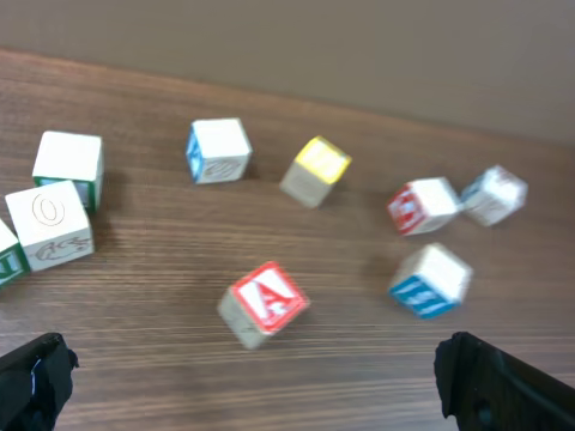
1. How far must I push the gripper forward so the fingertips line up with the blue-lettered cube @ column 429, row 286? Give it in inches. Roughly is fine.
5
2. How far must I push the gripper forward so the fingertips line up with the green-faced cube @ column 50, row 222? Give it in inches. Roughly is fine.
4
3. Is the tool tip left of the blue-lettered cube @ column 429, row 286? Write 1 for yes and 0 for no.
1
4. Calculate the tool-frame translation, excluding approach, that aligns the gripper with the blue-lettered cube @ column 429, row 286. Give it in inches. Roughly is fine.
4 right and 3 down
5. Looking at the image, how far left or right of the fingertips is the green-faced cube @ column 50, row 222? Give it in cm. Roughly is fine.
10 left
